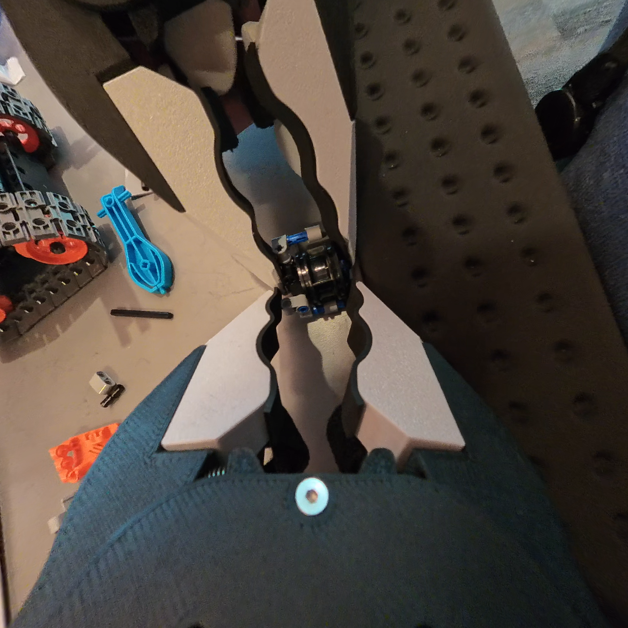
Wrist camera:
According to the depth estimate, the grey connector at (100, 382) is 17cm from the camera.
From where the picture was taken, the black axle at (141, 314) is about 18cm away.
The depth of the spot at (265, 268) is 12cm.
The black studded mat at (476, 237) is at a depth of 12cm.
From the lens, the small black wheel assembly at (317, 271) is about 13cm away.
